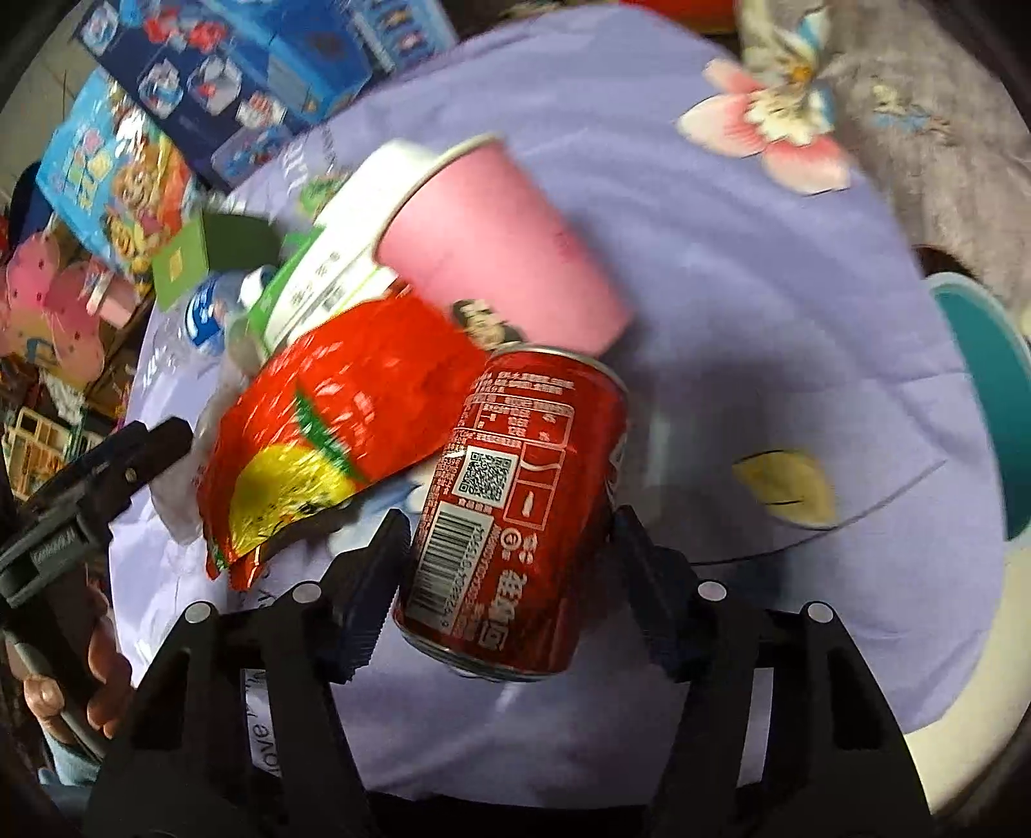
Test: the red can @ 515,516 width greater than 0.9 inches? Return a boolean.
=> True
Depth of the red can @ 515,516 from the viewer in inches?
=> 3.8 inches from the camera.
